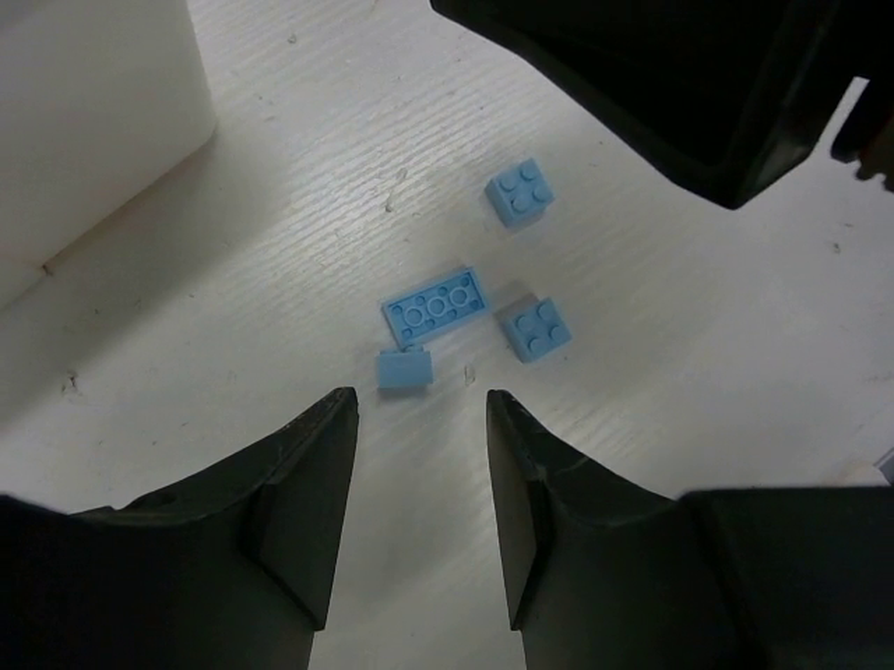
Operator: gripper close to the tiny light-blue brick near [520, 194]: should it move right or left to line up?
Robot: right
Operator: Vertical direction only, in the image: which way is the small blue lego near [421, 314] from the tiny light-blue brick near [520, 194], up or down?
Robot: down
